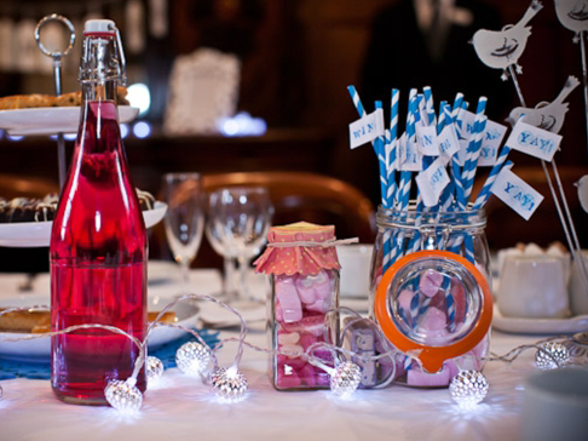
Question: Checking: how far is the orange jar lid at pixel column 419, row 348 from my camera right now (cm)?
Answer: ~97.5 cm

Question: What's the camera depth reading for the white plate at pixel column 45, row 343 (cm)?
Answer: ~107.9 cm

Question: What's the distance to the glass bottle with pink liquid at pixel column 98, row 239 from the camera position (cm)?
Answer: ~98.3 cm

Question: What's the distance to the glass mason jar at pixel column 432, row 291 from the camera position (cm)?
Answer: ~98.8 cm

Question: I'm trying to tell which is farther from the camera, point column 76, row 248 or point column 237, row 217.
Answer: point column 237, row 217

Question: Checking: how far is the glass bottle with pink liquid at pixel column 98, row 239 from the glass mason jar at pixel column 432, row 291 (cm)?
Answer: ~28.7 cm

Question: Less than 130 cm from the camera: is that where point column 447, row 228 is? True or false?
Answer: true

